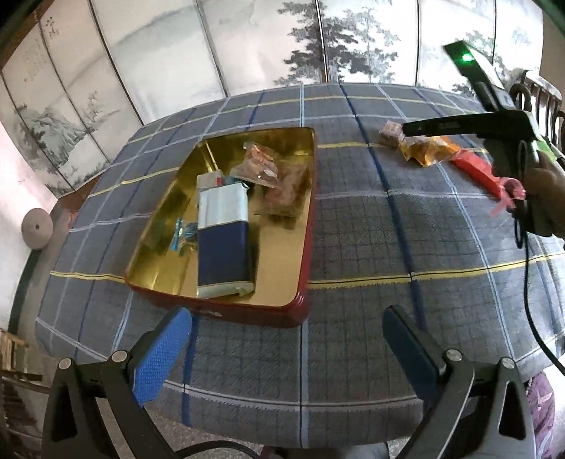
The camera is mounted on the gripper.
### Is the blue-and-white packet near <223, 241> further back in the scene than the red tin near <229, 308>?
yep

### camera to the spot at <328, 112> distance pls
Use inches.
Its depth is about 16.0 in.

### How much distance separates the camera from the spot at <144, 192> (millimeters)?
Approximately 355 mm.

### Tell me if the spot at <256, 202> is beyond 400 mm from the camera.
nope

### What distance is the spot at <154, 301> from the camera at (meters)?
It's 0.198 m away.

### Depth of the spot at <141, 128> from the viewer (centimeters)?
Roughly 61.9 cm.

